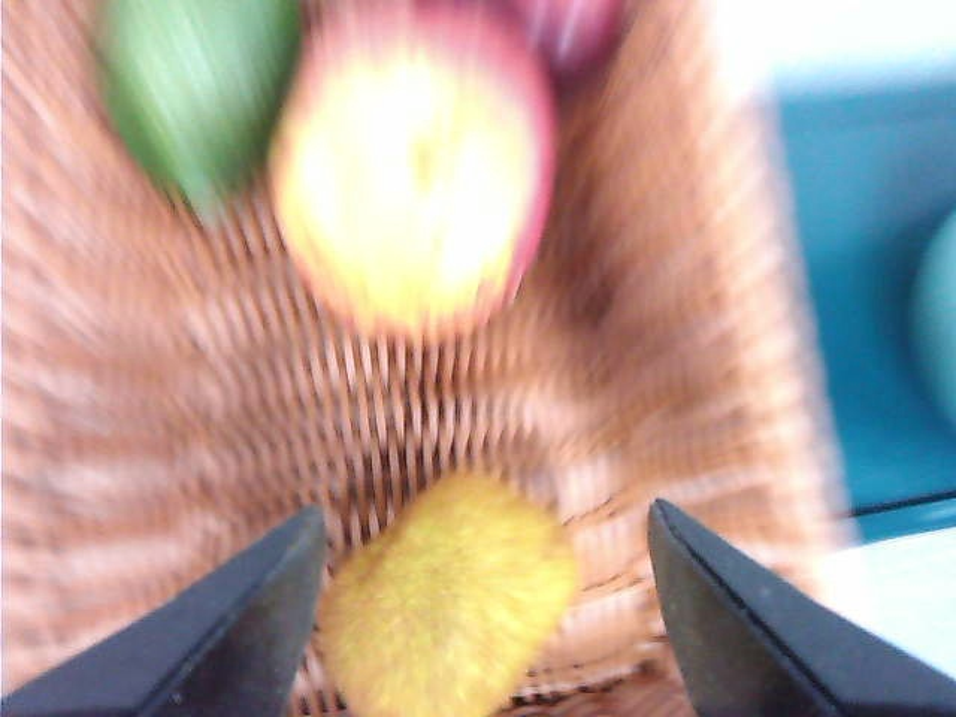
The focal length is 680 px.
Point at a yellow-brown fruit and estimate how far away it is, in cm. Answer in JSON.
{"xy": [450, 599], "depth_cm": 16.1}
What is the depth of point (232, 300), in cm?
22.0
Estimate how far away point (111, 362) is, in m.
0.182
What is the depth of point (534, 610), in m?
0.165
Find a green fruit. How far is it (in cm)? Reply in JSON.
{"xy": [196, 82], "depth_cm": 17.8}
